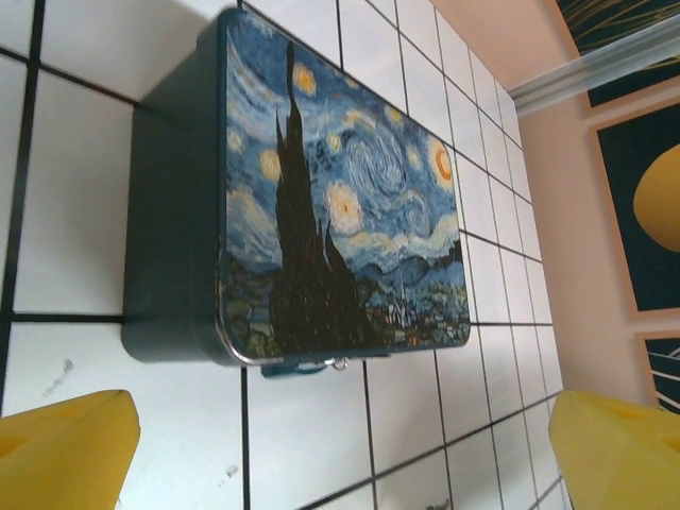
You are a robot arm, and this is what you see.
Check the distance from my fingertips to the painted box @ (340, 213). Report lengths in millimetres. 96 millimetres
